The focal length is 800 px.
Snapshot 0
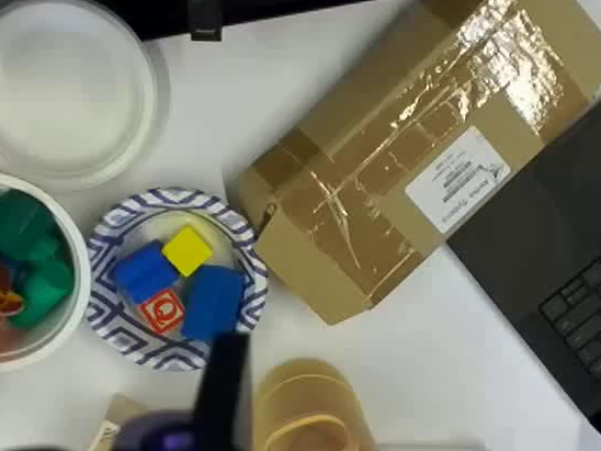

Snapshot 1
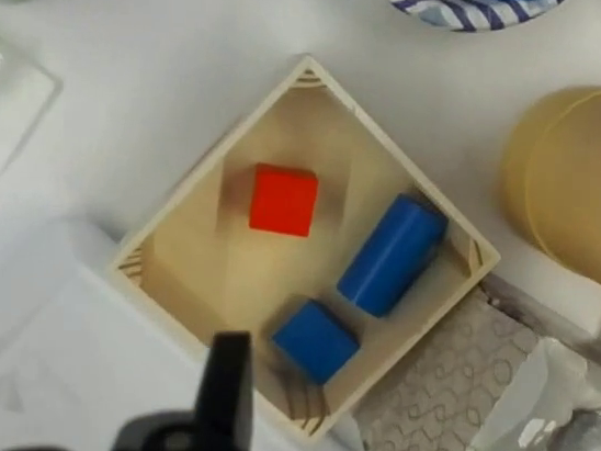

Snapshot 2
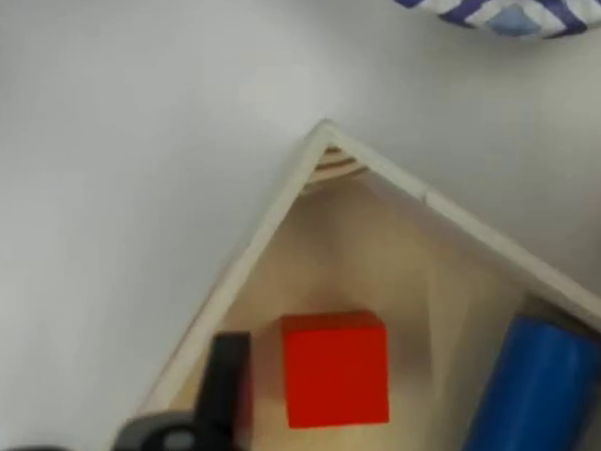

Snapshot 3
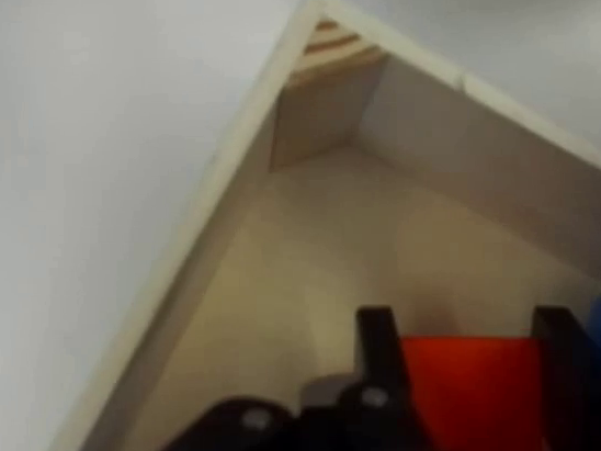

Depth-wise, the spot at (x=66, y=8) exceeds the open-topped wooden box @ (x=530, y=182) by 39mm.
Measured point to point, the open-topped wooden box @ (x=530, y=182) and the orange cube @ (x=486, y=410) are 47mm apart.
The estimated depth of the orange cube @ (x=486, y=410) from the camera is 159mm.
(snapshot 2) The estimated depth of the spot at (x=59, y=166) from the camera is 254mm.
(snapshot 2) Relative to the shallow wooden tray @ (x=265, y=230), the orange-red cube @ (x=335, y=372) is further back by 35mm.
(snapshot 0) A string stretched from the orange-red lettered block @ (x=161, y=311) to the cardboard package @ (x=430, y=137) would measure 257mm.
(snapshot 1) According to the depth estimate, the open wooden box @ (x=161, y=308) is 412mm from the camera.
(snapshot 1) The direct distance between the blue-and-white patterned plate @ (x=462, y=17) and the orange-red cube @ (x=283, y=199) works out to 121mm.
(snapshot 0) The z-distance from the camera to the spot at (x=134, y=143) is 654mm.
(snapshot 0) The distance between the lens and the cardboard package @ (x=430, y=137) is 630mm.
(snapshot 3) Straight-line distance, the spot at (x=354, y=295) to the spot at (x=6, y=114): 95mm.
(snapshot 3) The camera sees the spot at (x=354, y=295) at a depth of 194mm.
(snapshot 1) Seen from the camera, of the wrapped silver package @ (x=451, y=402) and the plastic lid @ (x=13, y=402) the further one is the plastic lid.
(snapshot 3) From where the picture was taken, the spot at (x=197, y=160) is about 200mm away.
